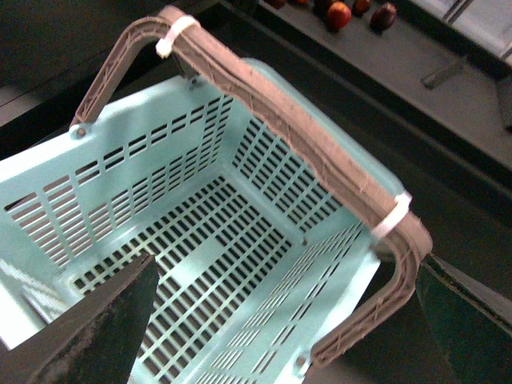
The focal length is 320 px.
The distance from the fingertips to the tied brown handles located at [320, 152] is 119 mm.
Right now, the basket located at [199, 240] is 390 mm from the gripper tips.
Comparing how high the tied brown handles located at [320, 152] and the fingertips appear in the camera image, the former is higher.
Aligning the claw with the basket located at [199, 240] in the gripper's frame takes 92 mm to the left and 228 mm down.
